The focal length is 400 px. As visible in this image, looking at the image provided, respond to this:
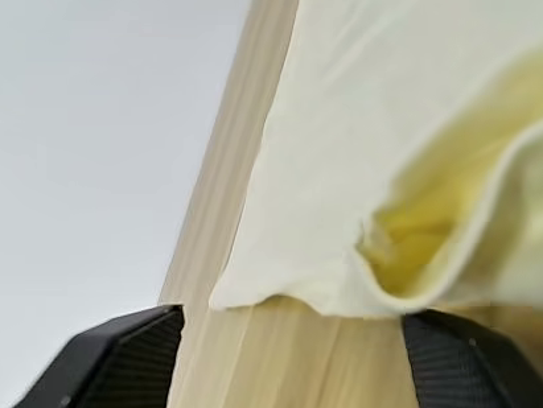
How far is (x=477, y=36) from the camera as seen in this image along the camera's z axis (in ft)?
0.563

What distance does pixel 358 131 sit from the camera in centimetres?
22.4

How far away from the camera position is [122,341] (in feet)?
0.222

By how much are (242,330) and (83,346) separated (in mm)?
195

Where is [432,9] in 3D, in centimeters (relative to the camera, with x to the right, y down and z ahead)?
(7.7, -9.0, 20.4)

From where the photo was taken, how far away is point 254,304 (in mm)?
251

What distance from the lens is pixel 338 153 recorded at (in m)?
0.233

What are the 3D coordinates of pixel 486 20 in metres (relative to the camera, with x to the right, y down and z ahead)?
(0.086, -0.072, 0.171)

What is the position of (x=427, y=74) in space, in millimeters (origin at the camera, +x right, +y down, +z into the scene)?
(71, -57, 191)

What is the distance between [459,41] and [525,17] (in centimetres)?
2.9

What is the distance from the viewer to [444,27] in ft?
0.631

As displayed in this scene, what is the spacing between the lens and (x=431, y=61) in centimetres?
19.2

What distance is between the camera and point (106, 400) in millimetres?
61

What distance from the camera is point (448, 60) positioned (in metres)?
0.183
